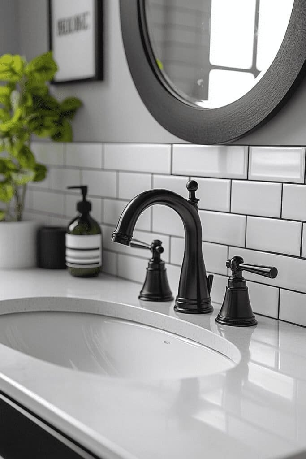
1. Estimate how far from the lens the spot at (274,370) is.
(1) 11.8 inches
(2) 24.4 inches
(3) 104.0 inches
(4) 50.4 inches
4
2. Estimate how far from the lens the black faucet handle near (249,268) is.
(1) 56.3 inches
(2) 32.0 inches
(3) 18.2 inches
1
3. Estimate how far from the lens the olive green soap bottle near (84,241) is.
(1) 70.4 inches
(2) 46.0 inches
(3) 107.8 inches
1
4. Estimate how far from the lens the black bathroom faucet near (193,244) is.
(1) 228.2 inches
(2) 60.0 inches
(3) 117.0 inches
2
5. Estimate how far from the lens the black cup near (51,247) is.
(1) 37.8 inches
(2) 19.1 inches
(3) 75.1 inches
3
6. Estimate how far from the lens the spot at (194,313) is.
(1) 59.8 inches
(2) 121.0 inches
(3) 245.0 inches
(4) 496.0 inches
1
